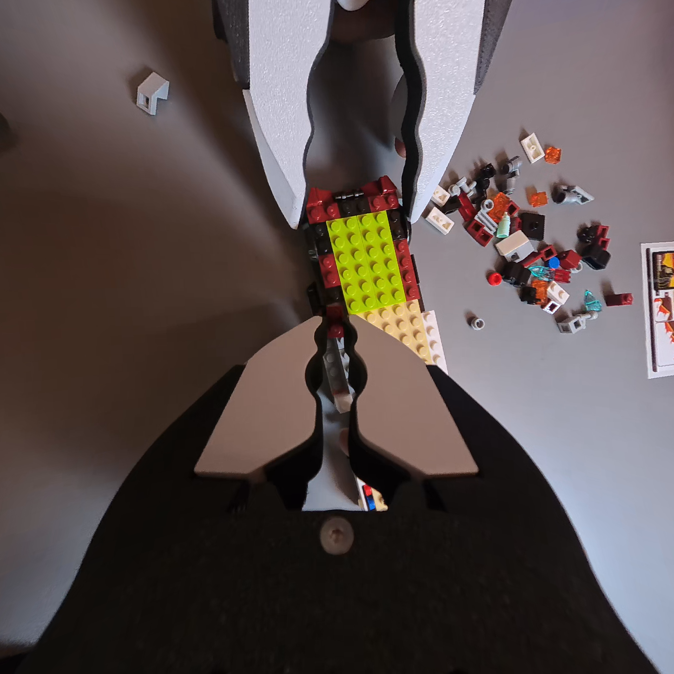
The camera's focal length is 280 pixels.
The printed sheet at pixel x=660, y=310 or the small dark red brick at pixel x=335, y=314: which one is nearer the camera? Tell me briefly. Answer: The small dark red brick is the nearer one.
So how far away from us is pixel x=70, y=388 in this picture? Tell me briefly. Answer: Roughly 14.1 centimetres from the viewpoint.
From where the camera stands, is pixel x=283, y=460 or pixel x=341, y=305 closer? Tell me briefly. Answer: Pixel x=283, y=460 is nearer.
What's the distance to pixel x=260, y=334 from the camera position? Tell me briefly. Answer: It's 15.8 centimetres away.
